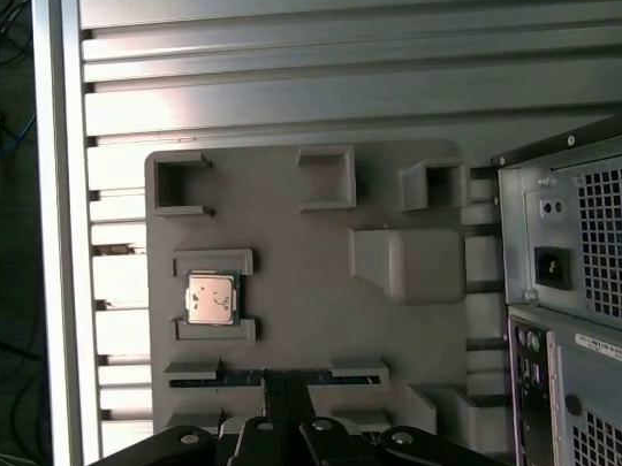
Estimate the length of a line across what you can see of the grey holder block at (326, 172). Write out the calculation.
True size ≈ 3.9 cm
Endpoints: (325, 147), (328, 210)
Size in the image = √((328 - 325)² + (210 - 147)²) = 63 px
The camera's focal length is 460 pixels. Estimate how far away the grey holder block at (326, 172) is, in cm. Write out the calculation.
Distance from the camera = focal length · true size / size in the image = 460 · 3.9 / 63 = 28.5 cm
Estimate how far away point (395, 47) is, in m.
0.321
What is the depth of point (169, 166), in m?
0.299
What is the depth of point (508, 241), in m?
0.306
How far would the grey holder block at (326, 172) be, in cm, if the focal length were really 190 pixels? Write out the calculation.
Distance from the camera = focal length · true size / size in the image = 190 · 3.9 / 63 = 11.8 cm
